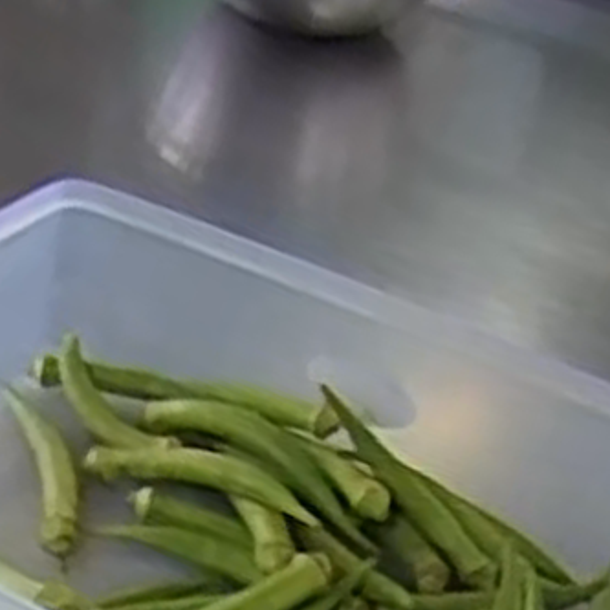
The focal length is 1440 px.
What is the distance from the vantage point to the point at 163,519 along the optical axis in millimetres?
679

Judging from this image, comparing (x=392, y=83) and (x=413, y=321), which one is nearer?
(x=413, y=321)

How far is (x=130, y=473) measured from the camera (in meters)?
0.703

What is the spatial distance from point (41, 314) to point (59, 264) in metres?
0.032

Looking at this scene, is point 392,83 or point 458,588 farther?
point 392,83

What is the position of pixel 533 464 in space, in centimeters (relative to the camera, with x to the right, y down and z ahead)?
(11.2, 7.9, 71.5)

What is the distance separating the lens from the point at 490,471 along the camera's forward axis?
2.382 feet

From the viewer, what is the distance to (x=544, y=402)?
696mm

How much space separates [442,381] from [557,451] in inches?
2.55

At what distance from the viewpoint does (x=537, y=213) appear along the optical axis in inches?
59.29

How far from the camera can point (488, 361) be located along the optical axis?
0.705 meters

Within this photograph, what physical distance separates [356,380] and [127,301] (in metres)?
0.134

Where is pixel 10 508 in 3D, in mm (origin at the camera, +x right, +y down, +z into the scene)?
(-141, 98, 681)

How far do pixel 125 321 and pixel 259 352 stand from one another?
80 millimetres

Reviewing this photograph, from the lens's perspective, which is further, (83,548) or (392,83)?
(392,83)

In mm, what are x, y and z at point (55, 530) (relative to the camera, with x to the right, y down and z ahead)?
(-115, 104, 657)

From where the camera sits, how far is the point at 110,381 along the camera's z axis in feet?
2.497

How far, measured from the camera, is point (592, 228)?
150.8cm

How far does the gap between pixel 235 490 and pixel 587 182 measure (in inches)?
35.54

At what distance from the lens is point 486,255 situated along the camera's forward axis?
1.502 m

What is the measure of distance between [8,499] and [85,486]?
0.129 feet

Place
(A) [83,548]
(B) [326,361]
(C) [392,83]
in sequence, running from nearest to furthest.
1. (A) [83,548]
2. (B) [326,361]
3. (C) [392,83]

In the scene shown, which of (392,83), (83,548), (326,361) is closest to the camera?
(83,548)
